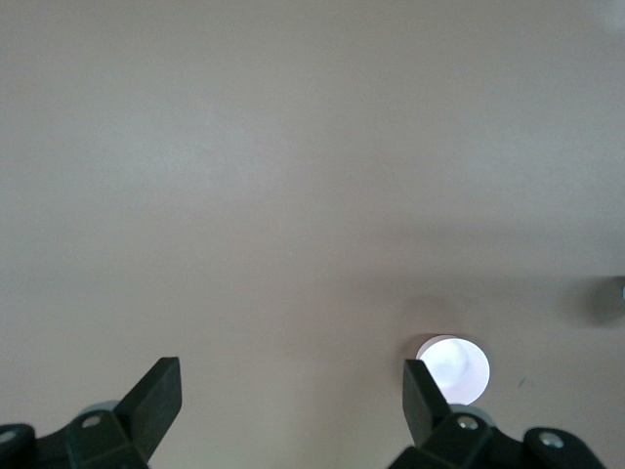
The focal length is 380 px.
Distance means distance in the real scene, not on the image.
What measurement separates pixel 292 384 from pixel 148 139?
472mm

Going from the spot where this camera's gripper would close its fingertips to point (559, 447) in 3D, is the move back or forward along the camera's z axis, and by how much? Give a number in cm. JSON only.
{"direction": "back", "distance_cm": 7.1}

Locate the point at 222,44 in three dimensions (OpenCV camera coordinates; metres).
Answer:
(-0.145, -0.302, 0.584)

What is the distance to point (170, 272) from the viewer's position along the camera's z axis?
0.630 m

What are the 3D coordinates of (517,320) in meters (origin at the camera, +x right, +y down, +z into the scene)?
(0.339, 0.138, 0.633)

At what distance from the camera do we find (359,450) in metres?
0.666

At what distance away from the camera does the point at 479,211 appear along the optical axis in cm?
61.2

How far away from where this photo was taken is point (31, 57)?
0.589 m

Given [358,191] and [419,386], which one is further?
[358,191]

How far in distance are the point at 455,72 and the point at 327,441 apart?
2.136 ft

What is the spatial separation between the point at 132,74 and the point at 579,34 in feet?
2.282

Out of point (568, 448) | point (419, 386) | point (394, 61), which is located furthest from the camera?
point (394, 61)

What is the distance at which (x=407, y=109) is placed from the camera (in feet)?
1.947

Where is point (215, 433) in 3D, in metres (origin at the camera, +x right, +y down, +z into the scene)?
(-0.177, 0.344, 0.665)

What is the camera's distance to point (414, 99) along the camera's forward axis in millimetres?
591

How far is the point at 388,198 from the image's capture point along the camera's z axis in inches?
24.05

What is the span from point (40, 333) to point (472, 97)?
0.818 m

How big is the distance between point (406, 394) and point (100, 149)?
24.96 inches

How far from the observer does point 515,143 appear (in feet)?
1.961

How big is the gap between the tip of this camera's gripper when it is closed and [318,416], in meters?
0.554

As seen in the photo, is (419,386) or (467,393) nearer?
(419,386)

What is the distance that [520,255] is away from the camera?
620mm

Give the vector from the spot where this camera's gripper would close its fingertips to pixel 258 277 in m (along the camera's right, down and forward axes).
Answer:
(-0.085, 0.001, 0.465)

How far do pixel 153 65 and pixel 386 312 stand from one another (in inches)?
21.40

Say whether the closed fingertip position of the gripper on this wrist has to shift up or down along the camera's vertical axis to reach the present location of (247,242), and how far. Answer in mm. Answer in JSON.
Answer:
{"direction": "up", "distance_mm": 56}

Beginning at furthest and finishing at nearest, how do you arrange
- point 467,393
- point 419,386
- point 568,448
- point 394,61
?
point 467,393 → point 394,61 → point 419,386 → point 568,448

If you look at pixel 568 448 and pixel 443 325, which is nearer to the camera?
pixel 568 448
